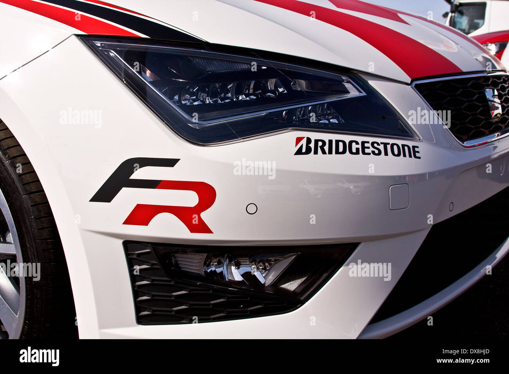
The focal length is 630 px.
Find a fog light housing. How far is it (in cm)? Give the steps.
Position in the image: (226, 280)
Edge pixels: (132, 286), (348, 257)
Span in pixels = √((348 − 132)² + (286 − 257)²) = 218 px
Actual span ≈ 37.1 cm
Depth = focal length × actual span ÷ span in pixels = 630 × 37.1 ÷ 218 = 107.2 cm
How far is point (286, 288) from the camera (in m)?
1.078
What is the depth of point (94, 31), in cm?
103.7
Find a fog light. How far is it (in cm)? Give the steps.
Position in the image: (256, 267)
Edge pixels: (161, 263), (337, 268)
Span in pixels = √((337 − 161)² + (268 − 263)²) = 176 px
Actual span ≈ 29.9 cm
Depth = focal length × actual span ÷ span in pixels = 630 × 29.9 ÷ 176 = 107.0 cm
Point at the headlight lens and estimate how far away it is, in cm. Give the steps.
Position in the image: (244, 92)
Edge pixels: (84, 39), (410, 130)
Span in pixels = √((410 − 84)² + (130 − 39)²) = 338 px
Actual span ≈ 57.0 cm
Depth = focal length × actual span ÷ span in pixels = 630 × 57.0 ÷ 338 = 106.2 cm
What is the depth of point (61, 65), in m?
1.027
